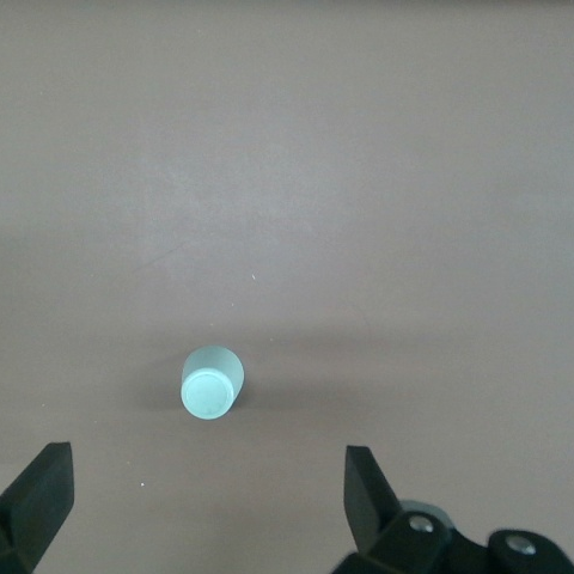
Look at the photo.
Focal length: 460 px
[request] What's the approach-axis offset to the sage green cup near (213, 380) from the fingertips?
[A] 314 mm
[B] 153 mm
[reply] [A]
[request] Give the horizontal offset in the image from the fingertips to the sage green cup near (213, 380).
[reply] left: 19 mm
